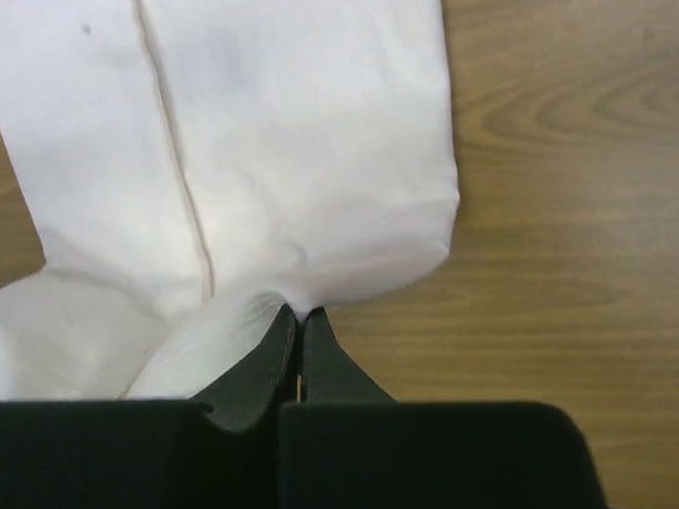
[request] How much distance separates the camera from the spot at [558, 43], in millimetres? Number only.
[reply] 183
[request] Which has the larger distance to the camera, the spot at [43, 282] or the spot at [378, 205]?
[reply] spot at [43, 282]
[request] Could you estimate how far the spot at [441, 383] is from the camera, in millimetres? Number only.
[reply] 243
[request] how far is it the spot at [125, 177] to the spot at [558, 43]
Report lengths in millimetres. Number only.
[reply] 206
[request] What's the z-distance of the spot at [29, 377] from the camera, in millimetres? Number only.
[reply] 216
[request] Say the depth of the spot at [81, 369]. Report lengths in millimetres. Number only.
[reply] 232
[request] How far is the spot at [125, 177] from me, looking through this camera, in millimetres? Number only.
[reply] 251
